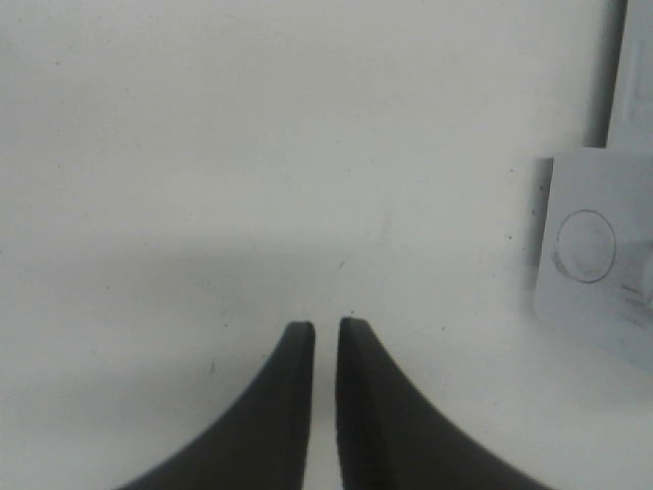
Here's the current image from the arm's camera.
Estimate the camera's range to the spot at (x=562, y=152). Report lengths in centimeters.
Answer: 27.2cm
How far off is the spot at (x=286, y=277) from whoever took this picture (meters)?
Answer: 0.258m
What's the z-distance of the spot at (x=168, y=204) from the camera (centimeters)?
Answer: 23.3cm
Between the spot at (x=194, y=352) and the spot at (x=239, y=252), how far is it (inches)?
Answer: 2.1in
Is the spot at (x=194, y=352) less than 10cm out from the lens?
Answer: no
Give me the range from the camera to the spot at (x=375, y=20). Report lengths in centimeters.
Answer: 25.0cm
